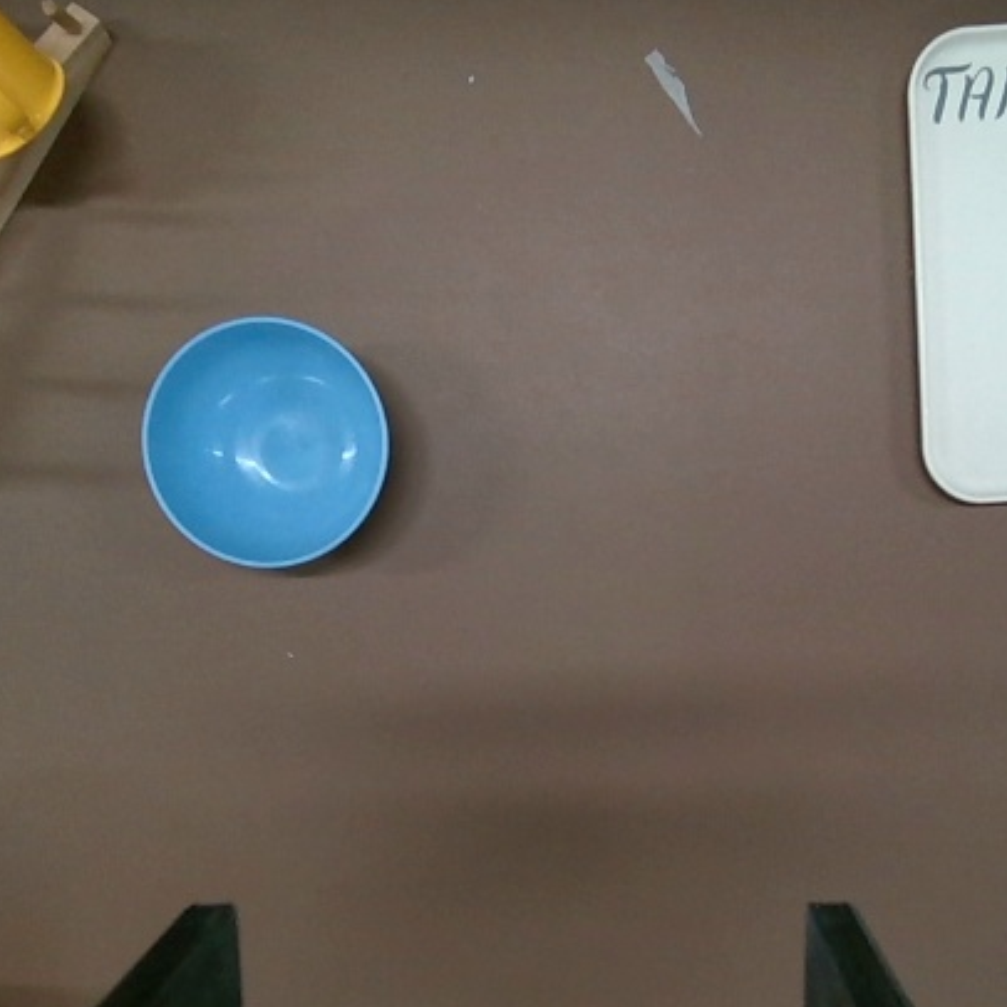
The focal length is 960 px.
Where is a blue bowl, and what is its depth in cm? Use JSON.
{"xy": [266, 437], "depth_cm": 55.9}
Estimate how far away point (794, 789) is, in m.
0.573
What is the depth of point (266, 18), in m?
0.552
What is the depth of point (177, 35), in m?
0.554
